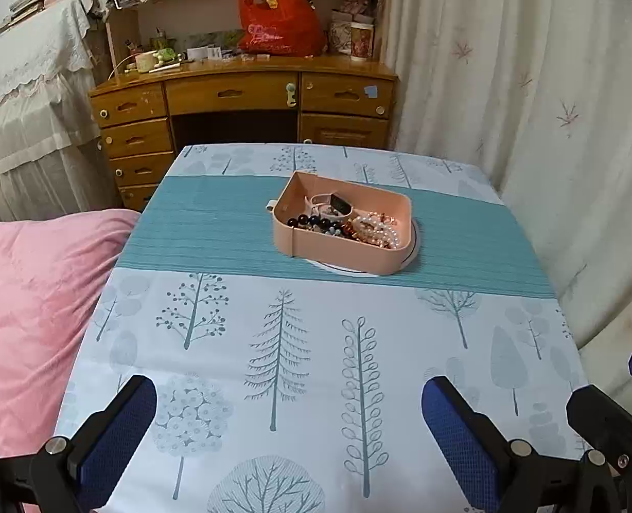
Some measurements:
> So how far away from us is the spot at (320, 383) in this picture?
Approximately 0.291 m.
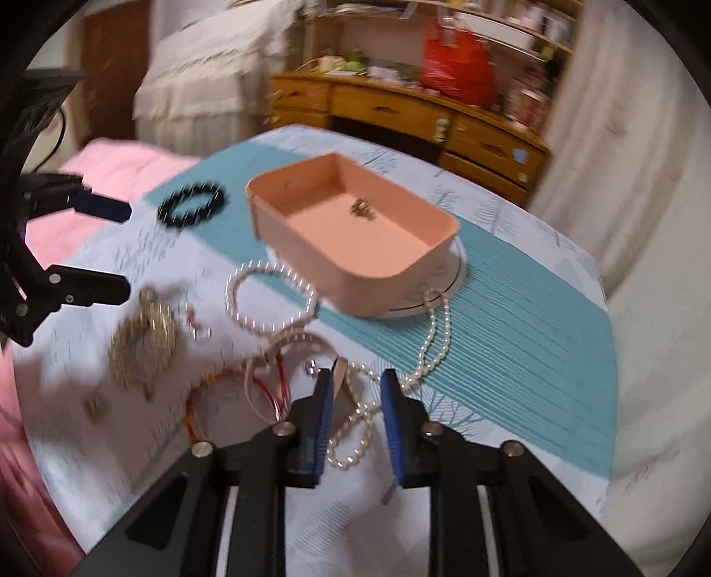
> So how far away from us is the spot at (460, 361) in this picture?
Approximately 0.193 m.
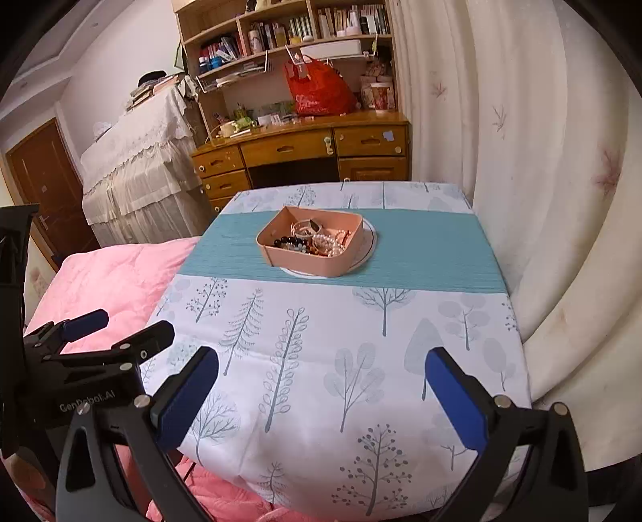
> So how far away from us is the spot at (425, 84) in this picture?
Approximately 0.531 m.
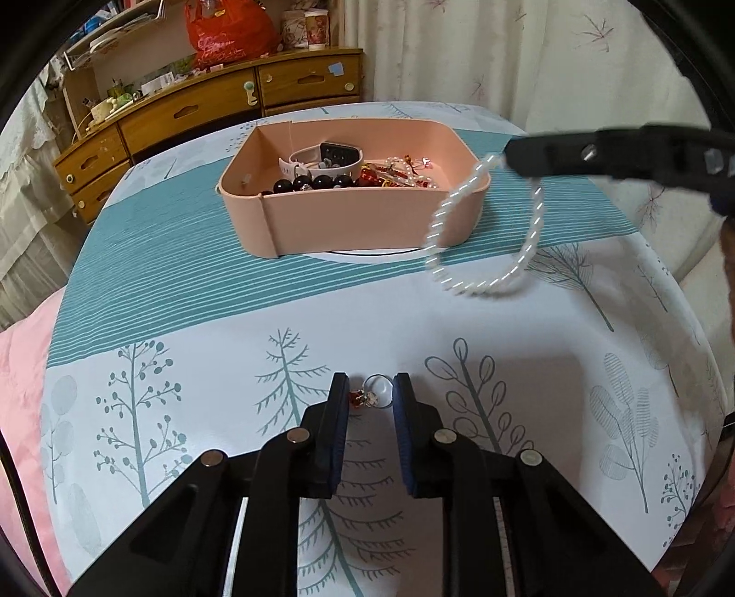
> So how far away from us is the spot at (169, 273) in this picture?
Approximately 0.171 m.
